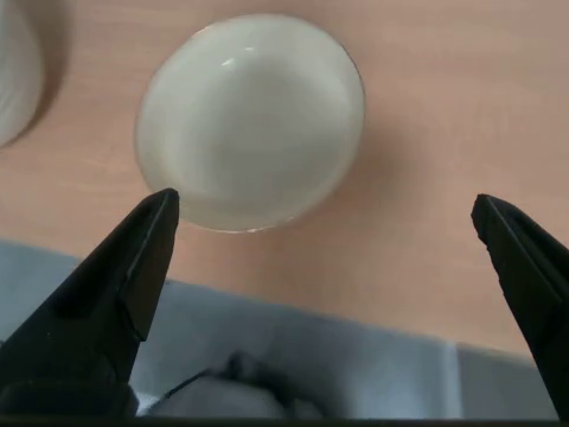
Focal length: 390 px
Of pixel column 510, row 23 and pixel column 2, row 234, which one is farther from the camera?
Pixel column 2, row 234 is the farther one.
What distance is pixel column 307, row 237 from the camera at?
I'd say 0.244 meters.
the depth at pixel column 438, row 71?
Pixel column 438, row 71 sits about 0.237 meters away.
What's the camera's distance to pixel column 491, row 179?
I'd estimate 0.219 meters.
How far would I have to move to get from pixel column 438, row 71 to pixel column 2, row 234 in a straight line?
Around 0.332 meters, point to point.
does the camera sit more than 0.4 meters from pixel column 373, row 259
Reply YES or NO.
NO
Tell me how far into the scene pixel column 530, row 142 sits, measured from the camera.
Roughly 0.217 meters from the viewpoint.
